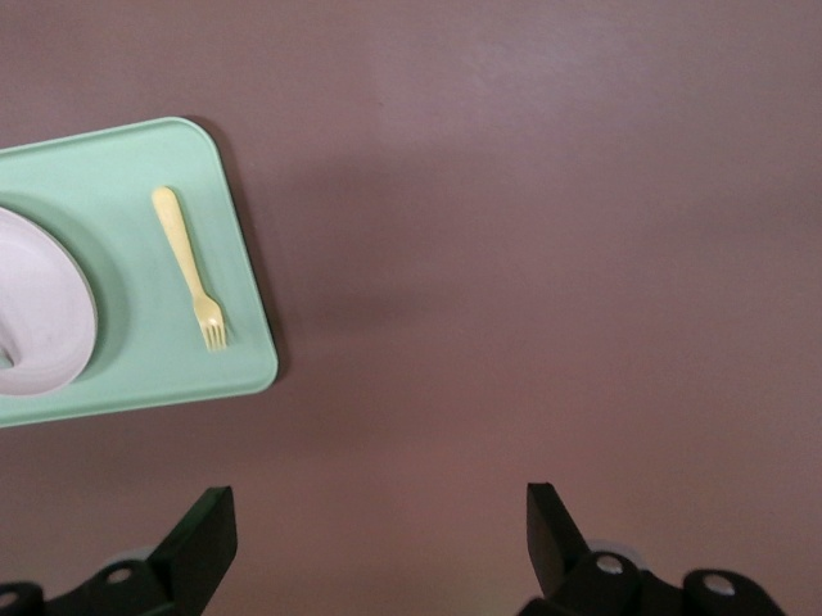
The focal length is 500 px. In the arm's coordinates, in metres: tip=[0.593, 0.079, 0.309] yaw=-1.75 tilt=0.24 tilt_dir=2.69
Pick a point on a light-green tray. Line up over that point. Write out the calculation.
Light-green tray: pixel (84, 186)
Going straight down, the gripper lands at: (420, 258)
Error right in the picture: about -0.302 m
Error up in the picture: about 0.068 m
Picture right, in the arm's axes = (cos(yaw), sin(yaw)) = (cos(-1.75), sin(-1.75)) = (-0.178, -0.984)
Picture up, in the arm's axes = (-sin(yaw), cos(yaw)) = (0.984, -0.178)
Move = error right * picture right + error up * picture up = -0.302 * (-0.178, -0.984) + 0.068 * (0.984, -0.178) = (0.121, 0.285) m
New position = tip + move = (0.593, 0.079) + (0.121, 0.285) = (0.714, 0.364) m
Distance to move = sqrt(0.121^2 + 0.285^2) = 0.310 m
Already lined up (within 0.02 m)? 0.310 >= 0.02, so no
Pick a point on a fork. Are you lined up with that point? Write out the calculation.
Fork: pixel (167, 205)
Going straight down, the gripper lands at: (420, 258)
Error right in the picture: about -0.226 m
Error up in the picture: about 0.051 m
Picture right, in the arm's axes = (cos(yaw), sin(yaw)) = (cos(-1.75), sin(-1.75)) = (-0.178, -0.984)
Picture up, in the arm's axes = (-sin(yaw), cos(yaw)) = (0.984, -0.178)
Move = error right * picture right + error up * picture up = -0.226 * (-0.178, -0.984) + 0.051 * (0.984, -0.178) = (0.090, 0.213) m
New position = tip + move = (0.593, 0.079) + (0.090, 0.213) = (0.683, 0.292) m
Distance to move = sqrt(0.090^2 + 0.213^2) = 0.231 m
Lined up (within 0.02 m)? 0.231 >= 0.02, so no
